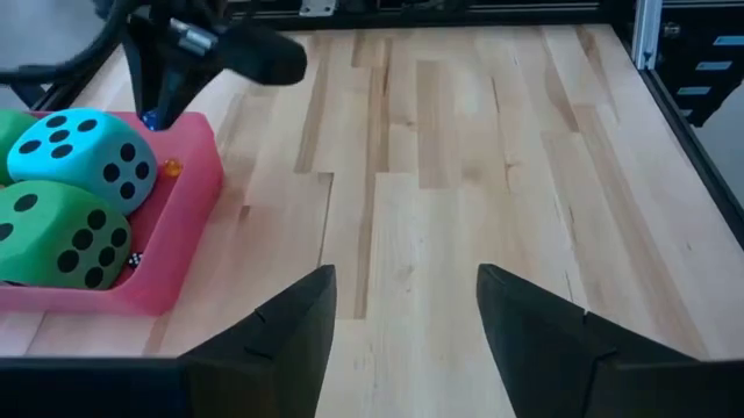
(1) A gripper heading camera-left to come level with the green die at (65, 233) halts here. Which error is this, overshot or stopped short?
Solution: Stopped short
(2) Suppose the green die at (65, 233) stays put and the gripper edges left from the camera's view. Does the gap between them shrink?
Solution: Yes
